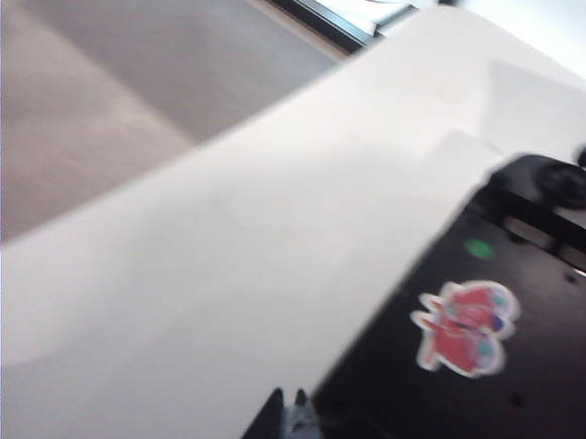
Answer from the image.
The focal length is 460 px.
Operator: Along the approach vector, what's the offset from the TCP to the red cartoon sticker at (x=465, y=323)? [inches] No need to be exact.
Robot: 3 inches
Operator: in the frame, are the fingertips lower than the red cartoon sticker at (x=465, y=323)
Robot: Yes
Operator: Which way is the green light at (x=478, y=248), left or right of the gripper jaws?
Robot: Right
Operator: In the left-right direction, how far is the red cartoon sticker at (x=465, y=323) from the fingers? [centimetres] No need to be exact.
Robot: Right: 6 centimetres
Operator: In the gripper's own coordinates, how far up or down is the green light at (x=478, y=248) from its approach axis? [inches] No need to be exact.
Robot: Down: 1 inch
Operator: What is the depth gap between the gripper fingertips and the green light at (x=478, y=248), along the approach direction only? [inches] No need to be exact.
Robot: 4 inches
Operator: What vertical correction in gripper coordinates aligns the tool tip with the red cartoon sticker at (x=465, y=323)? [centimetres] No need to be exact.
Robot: Down: 4 centimetres
